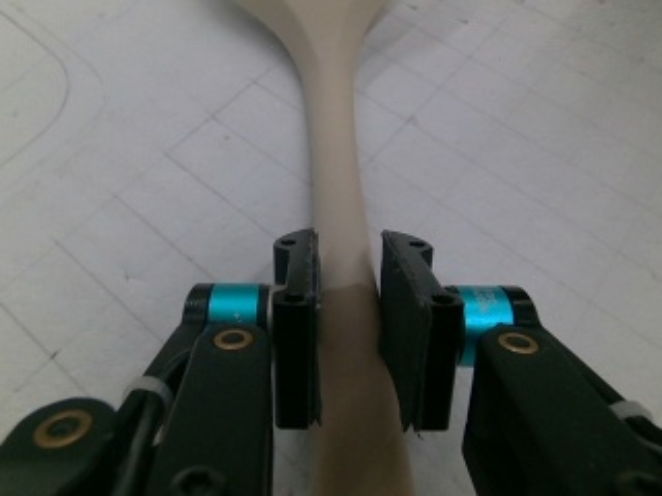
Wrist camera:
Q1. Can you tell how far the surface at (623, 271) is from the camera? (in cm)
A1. 12.7

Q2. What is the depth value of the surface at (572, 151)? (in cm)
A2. 14.5

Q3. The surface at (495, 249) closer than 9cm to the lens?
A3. no

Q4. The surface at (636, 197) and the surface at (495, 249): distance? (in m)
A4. 0.050

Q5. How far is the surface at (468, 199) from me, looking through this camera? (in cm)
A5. 13.4

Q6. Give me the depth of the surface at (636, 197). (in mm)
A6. 139

